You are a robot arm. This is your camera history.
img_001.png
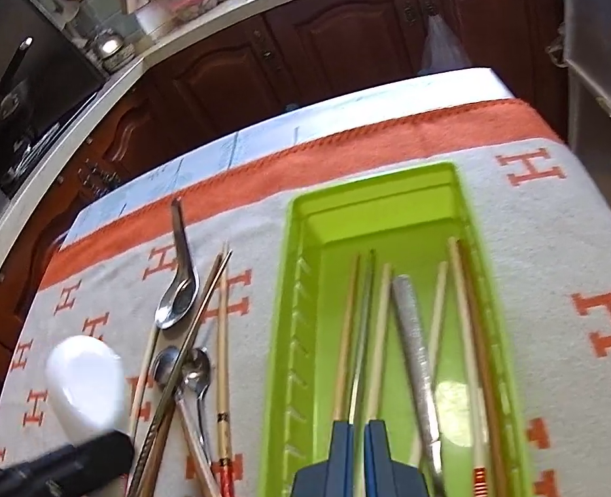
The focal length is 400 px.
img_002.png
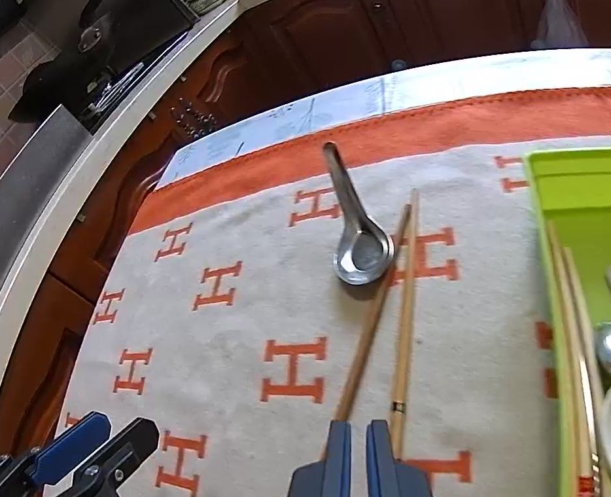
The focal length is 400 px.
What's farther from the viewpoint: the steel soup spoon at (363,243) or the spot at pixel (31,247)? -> The spot at pixel (31,247).
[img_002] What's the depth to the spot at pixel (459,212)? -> 10.5 inches.
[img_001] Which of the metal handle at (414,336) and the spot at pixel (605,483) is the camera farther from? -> The metal handle at (414,336).
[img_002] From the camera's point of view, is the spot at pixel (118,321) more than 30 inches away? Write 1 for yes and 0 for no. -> 0
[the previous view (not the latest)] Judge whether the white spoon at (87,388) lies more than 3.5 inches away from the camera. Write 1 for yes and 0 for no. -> 1
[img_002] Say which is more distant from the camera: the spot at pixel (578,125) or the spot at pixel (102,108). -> The spot at pixel (102,108).
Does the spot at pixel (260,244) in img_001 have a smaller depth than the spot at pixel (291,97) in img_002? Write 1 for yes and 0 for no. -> 1
